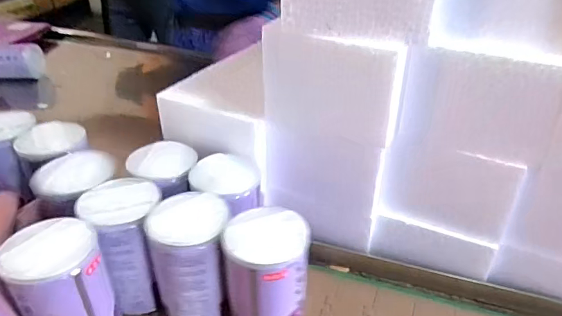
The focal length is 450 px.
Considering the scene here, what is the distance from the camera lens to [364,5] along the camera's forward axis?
0.33 meters

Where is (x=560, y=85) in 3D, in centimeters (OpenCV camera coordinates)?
(19.9, -5.1, 30.6)

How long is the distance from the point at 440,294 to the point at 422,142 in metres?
0.16

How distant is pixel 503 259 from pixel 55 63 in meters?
0.87

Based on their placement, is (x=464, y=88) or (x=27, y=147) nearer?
(x=464, y=88)

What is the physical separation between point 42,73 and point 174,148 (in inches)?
23.52

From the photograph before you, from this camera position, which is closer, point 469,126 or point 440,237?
point 469,126

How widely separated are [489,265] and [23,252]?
38.4 centimetres

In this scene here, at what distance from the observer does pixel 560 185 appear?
34.4cm

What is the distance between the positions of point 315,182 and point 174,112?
0.518 feet

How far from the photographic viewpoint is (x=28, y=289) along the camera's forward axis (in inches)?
13.29

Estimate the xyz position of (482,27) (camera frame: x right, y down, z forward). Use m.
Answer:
(0.148, -0.096, 0.323)

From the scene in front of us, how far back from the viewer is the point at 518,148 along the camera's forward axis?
13.57 inches

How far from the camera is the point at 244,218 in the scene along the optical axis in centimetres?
36.0

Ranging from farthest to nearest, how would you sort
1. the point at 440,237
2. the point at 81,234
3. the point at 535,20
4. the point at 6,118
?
the point at 6,118 > the point at 440,237 > the point at 81,234 > the point at 535,20

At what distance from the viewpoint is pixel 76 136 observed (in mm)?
471

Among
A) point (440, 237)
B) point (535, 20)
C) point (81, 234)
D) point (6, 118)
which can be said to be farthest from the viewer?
point (6, 118)

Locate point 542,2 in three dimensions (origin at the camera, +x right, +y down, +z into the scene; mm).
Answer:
(182, -109, 303)

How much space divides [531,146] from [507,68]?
67mm

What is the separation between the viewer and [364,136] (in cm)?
37.9

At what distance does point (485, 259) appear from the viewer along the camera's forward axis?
40.2 centimetres

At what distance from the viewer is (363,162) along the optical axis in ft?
1.31

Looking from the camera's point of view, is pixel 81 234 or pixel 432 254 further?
pixel 432 254
